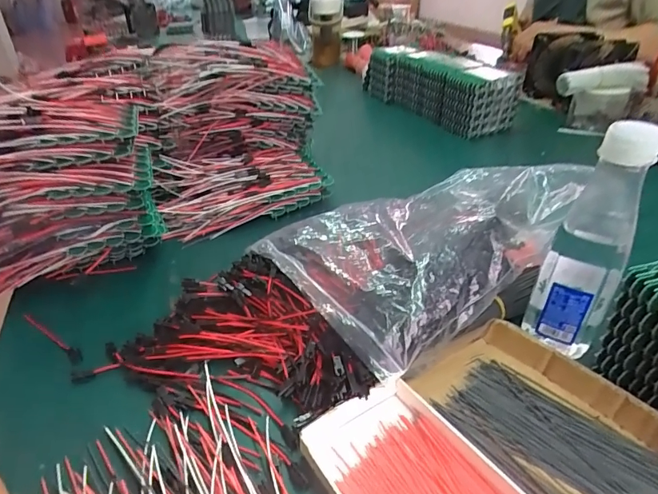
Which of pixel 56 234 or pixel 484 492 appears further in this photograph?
pixel 56 234

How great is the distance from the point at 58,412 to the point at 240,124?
1.434 ft

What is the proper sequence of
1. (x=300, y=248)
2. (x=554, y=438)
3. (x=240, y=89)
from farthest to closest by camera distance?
(x=240, y=89) > (x=300, y=248) > (x=554, y=438)

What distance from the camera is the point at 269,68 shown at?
622 mm

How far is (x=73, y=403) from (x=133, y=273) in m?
0.171

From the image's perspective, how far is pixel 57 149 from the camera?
0.429 metres

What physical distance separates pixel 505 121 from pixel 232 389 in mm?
685

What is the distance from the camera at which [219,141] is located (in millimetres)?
658

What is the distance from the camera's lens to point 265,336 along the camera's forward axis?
385mm

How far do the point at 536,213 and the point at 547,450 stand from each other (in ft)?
0.704

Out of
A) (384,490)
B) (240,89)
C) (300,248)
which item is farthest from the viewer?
(240,89)

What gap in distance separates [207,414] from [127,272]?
22.8cm

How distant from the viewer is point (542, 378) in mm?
366

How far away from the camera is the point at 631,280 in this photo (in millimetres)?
336

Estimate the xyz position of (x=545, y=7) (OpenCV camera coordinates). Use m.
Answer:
(0.547, -0.607, 1.197)

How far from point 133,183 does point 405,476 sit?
35.8 cm

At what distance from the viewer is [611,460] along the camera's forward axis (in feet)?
1.001

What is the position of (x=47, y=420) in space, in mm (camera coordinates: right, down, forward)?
(-227, 141, 343)

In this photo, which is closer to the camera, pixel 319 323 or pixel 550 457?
pixel 550 457

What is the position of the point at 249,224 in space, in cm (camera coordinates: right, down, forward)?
(-10.4, -2.9, 57.7)

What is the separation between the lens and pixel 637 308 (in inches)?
13.15

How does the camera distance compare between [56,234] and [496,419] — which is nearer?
[496,419]

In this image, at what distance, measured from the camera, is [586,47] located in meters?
0.838
